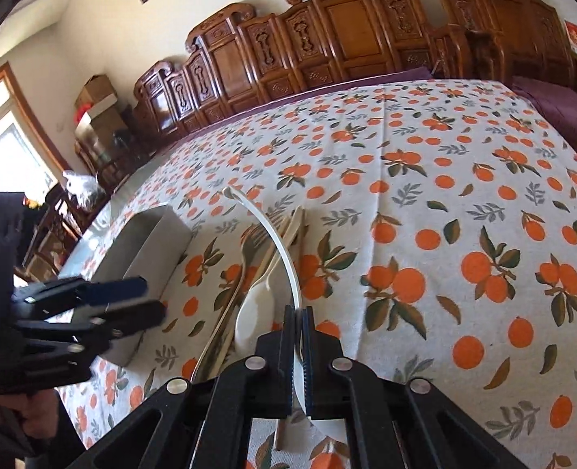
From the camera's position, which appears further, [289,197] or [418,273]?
[289,197]

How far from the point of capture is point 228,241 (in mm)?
277

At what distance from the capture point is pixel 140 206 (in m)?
0.55

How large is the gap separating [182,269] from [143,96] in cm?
199.2

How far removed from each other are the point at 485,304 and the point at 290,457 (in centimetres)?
15.8

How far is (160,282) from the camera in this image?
0.27 m

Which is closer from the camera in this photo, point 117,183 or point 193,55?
point 193,55

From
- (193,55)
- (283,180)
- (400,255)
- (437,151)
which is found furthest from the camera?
(193,55)

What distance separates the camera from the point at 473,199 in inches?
7.07

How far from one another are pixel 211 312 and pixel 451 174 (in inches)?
10.74

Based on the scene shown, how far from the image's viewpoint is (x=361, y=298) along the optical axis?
0.548 ft

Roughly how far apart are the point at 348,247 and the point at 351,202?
0.191 ft

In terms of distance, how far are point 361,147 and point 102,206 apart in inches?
79.48

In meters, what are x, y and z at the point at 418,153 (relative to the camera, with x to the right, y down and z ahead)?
(0.150, -0.097, 0.254)

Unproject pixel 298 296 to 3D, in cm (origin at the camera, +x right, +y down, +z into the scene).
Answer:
(0.5, 3.2, 12.6)

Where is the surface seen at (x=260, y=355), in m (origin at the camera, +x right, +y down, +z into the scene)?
(-0.011, 0.046, 0.087)

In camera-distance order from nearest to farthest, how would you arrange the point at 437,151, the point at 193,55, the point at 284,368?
the point at 284,368 → the point at 437,151 → the point at 193,55

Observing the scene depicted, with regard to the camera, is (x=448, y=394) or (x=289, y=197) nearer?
(x=448, y=394)

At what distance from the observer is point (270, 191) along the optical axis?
0.32 m

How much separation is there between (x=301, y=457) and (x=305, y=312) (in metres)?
0.10

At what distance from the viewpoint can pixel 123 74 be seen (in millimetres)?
1445

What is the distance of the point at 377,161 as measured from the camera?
27.1 centimetres

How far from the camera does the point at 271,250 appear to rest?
0.23 meters
